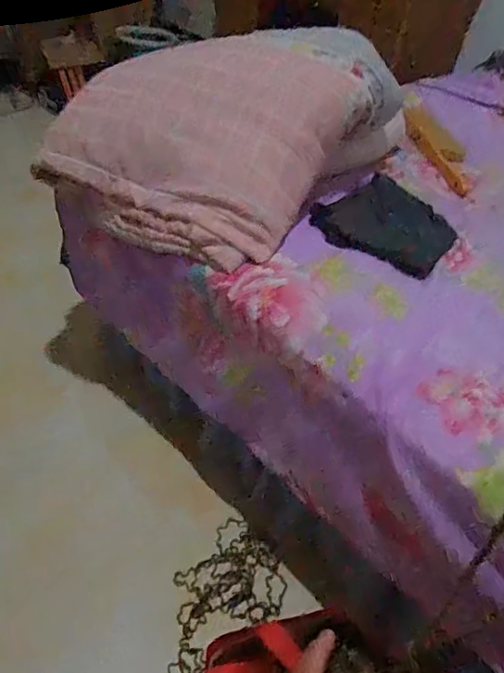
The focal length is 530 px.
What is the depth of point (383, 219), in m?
0.82
